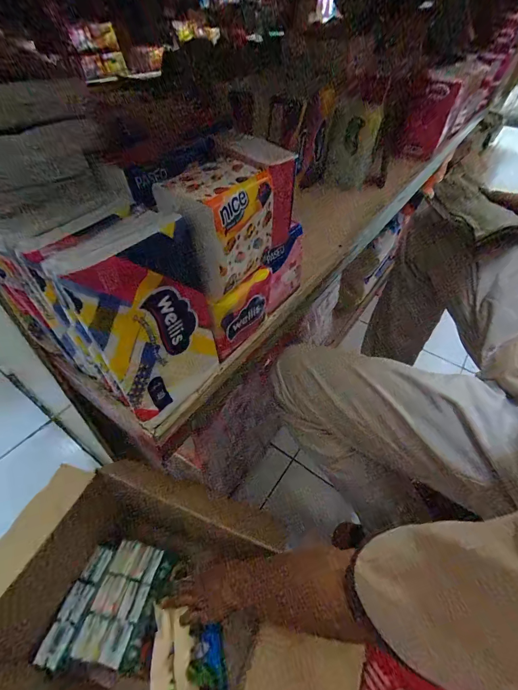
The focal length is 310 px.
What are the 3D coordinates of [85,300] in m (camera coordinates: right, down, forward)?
(-0.120, -0.031, 0.217)

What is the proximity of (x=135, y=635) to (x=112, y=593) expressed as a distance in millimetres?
76

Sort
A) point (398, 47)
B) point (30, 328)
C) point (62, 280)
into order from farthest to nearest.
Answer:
point (398, 47)
point (30, 328)
point (62, 280)

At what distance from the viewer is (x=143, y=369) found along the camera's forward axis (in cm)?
28.2

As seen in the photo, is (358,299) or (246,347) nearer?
(246,347)

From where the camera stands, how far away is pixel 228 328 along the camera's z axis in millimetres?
349

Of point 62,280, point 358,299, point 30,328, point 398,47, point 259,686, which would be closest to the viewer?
point 62,280

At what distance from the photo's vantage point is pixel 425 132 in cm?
83.1

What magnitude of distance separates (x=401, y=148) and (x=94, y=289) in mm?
898

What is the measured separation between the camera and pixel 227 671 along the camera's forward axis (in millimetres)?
533

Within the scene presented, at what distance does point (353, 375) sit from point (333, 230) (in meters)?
0.55

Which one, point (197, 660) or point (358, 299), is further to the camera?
point (358, 299)

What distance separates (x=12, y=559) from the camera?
0.49 m

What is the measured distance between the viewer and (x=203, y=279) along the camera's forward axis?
11.11 inches

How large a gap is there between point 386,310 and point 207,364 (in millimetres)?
519

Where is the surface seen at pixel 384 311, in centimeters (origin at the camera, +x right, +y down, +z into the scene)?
(29.0, -7.7, 72.3)

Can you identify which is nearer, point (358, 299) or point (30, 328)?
point (30, 328)

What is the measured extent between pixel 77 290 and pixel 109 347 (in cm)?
5.5

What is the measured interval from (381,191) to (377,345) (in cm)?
43.8

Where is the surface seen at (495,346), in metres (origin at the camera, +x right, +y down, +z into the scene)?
(0.328, 0.002, 0.435)

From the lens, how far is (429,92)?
0.76 metres

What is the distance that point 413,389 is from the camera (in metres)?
0.41

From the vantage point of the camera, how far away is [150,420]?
31.5 cm
